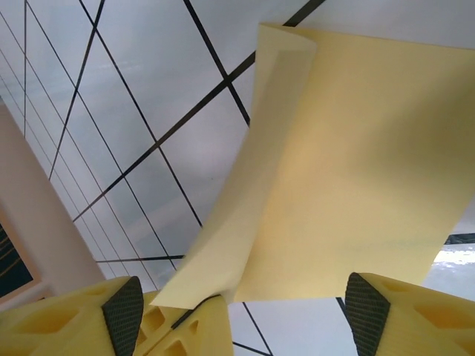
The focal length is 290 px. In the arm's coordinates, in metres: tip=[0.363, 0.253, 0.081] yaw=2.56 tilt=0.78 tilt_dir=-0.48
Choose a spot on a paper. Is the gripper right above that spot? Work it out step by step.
Paper: at (334, 170)
Going straight down, the gripper lands at: (343, 202)
Error right in the image ≈ -0.007 m
Error up in the image ≈ 0.014 m
Image right, in the arm's axes = (cos(yaw), sin(yaw)) = (cos(2.56), sin(2.56)) = (-0.836, 0.549)
Image up, in the arm's axes = (-sin(yaw), cos(yaw)) = (-0.549, -0.836)
Move = error right × image right + error up × image up = -0.007 × (-0.836, 0.549) + 0.014 × (-0.549, -0.836) = (-0.002, -0.016) m
New position = tip + move = (0.363, 0.253) + (-0.002, -0.016) = (0.361, 0.237) m
Distance to move = √((-0.002)² + (-0.016)²) = 0.016 m
Lined up (within 0.02 m)? 0.016 < 0.02, so yes
